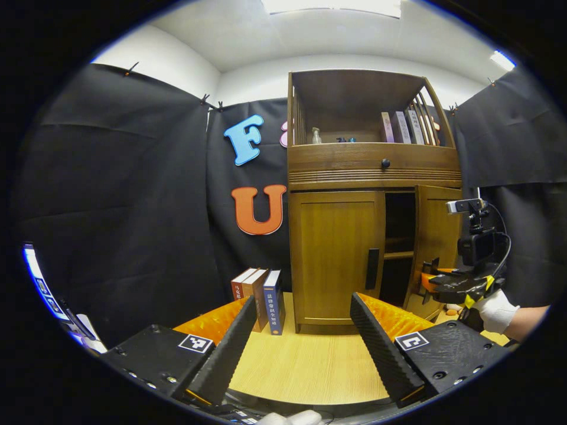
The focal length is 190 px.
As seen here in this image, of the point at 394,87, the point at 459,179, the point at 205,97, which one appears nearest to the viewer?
the point at 459,179

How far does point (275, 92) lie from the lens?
102.2 cm

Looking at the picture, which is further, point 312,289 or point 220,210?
point 220,210

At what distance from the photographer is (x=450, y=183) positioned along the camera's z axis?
39.3 cm

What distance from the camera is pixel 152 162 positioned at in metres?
0.69

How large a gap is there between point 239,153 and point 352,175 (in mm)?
769

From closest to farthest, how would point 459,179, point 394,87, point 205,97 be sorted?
point 459,179
point 394,87
point 205,97

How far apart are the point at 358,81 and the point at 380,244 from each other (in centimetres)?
70.4

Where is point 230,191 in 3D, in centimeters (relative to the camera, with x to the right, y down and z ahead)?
(-31.0, -13.6, 105.3)

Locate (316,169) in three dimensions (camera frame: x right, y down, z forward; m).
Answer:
(0.090, -0.135, 0.503)

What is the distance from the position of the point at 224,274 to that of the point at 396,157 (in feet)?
3.69

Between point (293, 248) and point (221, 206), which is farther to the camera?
point (221, 206)

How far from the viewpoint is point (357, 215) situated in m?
0.49

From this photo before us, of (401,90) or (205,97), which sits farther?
(205,97)

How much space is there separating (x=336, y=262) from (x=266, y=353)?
16.87 inches

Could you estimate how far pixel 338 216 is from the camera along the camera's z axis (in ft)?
1.66

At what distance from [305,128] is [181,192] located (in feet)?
2.31

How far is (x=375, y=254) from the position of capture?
0.48m

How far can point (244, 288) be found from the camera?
0.57 metres

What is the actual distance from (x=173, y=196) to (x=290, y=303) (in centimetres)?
82.0

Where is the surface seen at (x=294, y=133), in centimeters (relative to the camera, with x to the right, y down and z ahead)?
(2.9, -29.0, 55.9)

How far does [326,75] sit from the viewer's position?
52.9 cm

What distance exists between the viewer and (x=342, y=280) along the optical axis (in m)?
0.52
